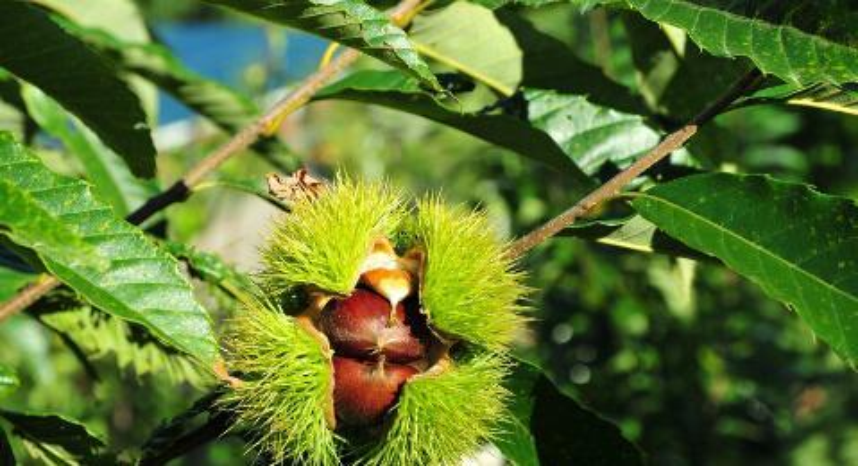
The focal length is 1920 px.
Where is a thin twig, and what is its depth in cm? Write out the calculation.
Location: (634, 167)
Endpoints: (511, 255), (760, 76)
Apparent size = sqrt((760 - 511)**2 + (255 - 76)**2) = 307 px
Actual size ~ 8.6 cm
Distance = focal length * actual size / apparent size = 1920 * 8.6 / 307 = 53.8 cm
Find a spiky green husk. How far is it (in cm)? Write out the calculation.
Location: (468, 276)
Endpoints: (430, 198), (500, 348)
Apparent size = sqrt((500 - 430)**2 + (348 - 198)**2) = 166 px
Actual size ~ 4.4 cm
Distance = focal length * actual size / apparent size = 1920 * 4.4 / 166 = 50.9 cm
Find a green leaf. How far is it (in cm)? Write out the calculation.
Location: (455, 119)
Endpoints: (334, 83), (588, 180)
Apparent size = sqrt((588 - 334)**2 + (180 - 83)**2) = 272 px
Actual size ~ 8.4 cm
Distance = focal length * actual size / apparent size = 1920 * 8.4 / 272 = 59.3 cm
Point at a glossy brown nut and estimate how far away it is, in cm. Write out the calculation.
Location: (369, 328)
Endpoints: (323, 312), (425, 350)
Apparent size = sqrt((425 - 323)**2 + (350 - 312)**2) = 109 px
Actual size ~ 2.9 cm
Distance = focal length * actual size / apparent size = 1920 * 2.9 / 109 = 51.1 cm
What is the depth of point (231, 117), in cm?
74.0
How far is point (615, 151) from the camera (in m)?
0.63
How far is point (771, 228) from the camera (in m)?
0.52
